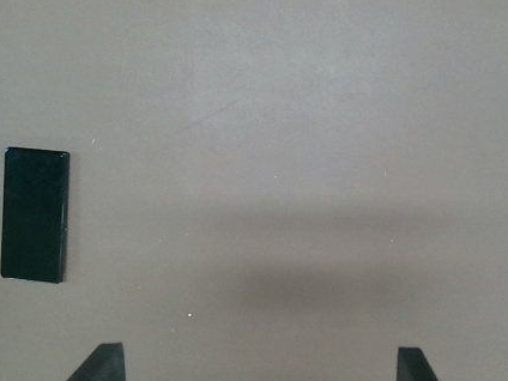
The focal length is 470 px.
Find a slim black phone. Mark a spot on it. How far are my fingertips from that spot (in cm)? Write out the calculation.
Where the fingertips would meet: pixel (266, 357), depth ≈ 16.4 cm
Slim black phone: pixel (35, 213), depth ≈ 53.9 cm
Ahead = object depth - fingertip depth = 53.9 - 16.4 = 37.5 cm
Right of the fingertips ≈ -29.5 cm
Down from the fingertips ≈ -3.0 cm
Distance = √(ahead² + right² + down²) = √(37.5² + (-29.5)² + (-3.0)²) = 47.8 cm
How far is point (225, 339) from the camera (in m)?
0.564
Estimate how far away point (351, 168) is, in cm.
53.8
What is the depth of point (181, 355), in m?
0.567
